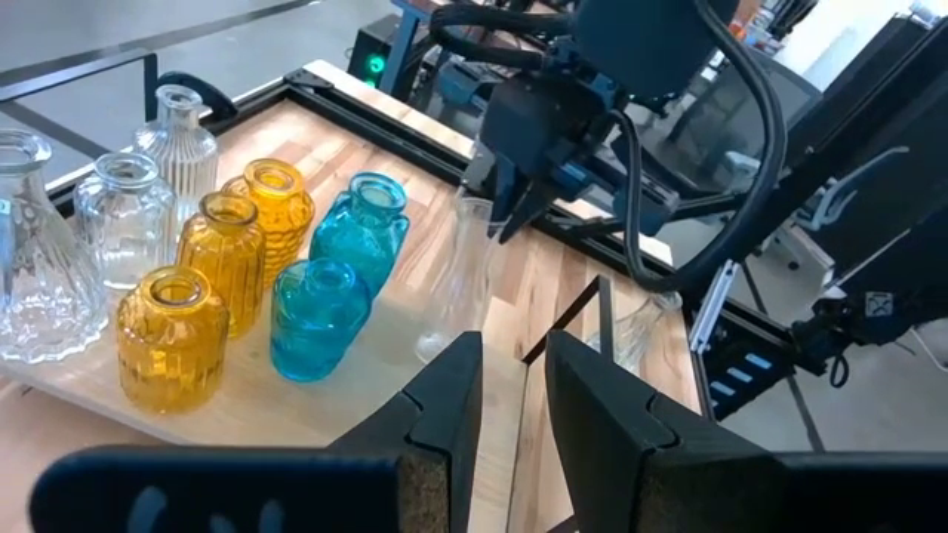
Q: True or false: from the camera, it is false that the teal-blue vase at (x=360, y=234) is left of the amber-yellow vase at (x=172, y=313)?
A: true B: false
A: A
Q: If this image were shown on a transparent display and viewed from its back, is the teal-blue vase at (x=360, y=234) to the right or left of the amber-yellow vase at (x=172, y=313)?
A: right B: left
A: B
